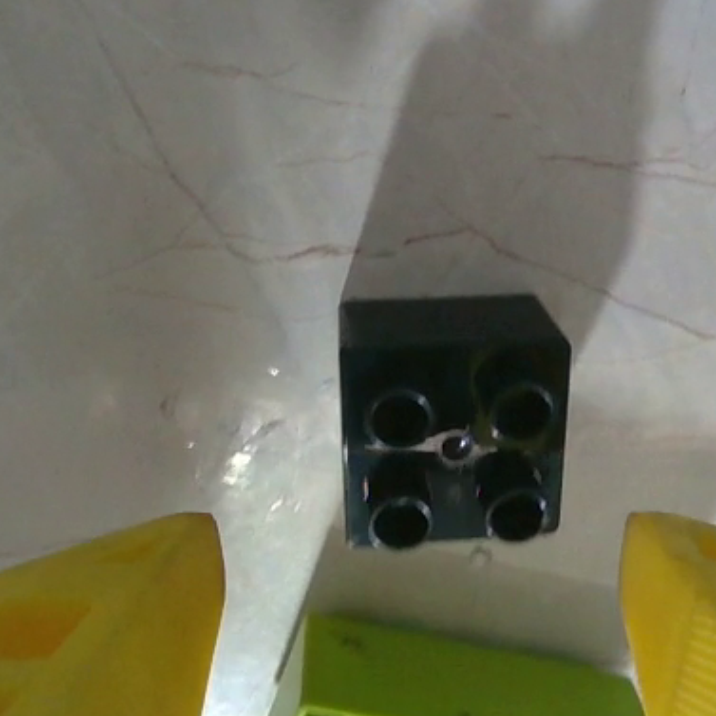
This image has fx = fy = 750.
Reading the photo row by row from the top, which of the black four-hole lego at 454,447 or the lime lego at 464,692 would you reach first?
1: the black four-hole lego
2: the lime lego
1
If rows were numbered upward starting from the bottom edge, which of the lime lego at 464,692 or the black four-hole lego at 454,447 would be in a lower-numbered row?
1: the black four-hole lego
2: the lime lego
2
